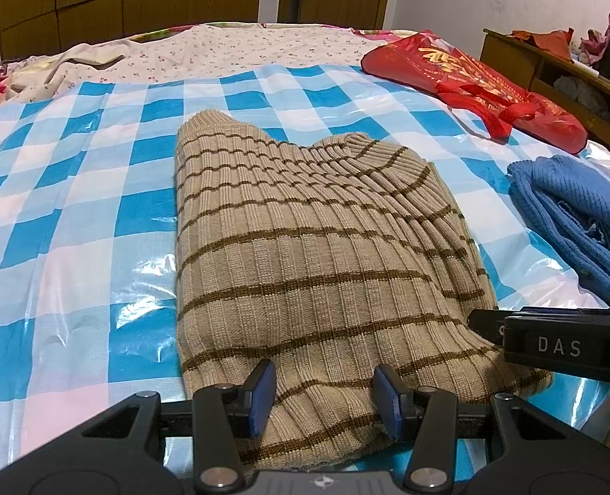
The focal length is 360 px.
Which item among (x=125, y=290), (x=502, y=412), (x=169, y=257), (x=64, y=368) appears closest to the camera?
(x=502, y=412)

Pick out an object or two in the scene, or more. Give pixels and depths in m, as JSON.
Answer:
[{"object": "striped beige sweater", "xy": [315, 263], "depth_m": 0.168}]

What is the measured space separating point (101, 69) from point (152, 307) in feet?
2.316

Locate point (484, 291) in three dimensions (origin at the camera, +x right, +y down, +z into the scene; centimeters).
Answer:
(10.5, 2.4, 19.0)

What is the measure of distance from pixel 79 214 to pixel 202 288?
6.65 inches

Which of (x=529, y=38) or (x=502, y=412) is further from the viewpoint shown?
(x=529, y=38)

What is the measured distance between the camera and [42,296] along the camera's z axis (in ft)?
0.614

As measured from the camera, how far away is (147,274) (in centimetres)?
20.9

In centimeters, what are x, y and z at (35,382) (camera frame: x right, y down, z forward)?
(-15.1, 6.8, 14.4)

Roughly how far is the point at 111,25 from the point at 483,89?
208.4 cm

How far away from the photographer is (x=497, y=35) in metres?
1.222

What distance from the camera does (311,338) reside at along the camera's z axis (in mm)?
153

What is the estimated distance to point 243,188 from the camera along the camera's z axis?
213mm

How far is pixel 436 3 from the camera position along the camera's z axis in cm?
205.3

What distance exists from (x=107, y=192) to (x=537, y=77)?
153.0 centimetres

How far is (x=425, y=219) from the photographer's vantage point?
217 millimetres

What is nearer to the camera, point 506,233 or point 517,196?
point 506,233

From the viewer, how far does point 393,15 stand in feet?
8.377
